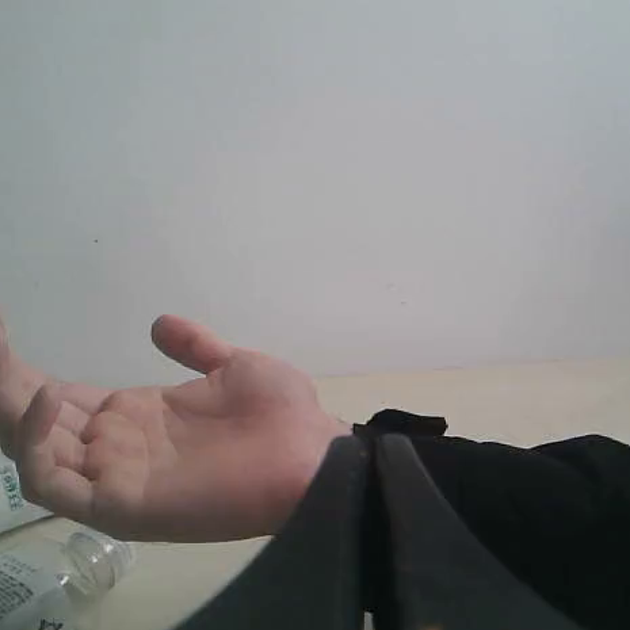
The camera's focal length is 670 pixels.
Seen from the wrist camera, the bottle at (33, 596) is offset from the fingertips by 17 centimeters left.
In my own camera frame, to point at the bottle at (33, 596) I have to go down.
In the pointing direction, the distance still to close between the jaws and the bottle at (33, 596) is 17 centimeters.
